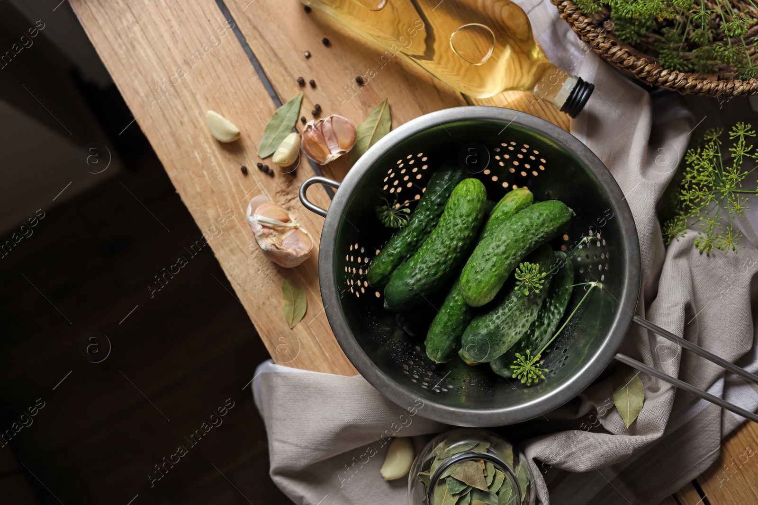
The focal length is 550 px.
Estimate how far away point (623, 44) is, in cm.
36.9
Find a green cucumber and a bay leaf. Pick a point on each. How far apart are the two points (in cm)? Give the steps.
Green cucumber: pixel (454, 300), depth ≈ 37.7 cm
Bay leaf: pixel (371, 130), depth ≈ 42.8 cm
Gap across the image ≈ 14.0 cm
Depth gap = 42.8 - 37.7 = 5.1 cm
Distance = √(gap across the image² + depth gap²) = √(14.0² + 5.1²) = 14.9 cm
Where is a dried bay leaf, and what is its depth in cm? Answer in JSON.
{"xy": [627, 393], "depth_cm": 39.3}
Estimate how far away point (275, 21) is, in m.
0.433
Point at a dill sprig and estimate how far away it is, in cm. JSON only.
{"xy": [534, 362], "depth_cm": 36.6}
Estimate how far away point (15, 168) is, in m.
0.489
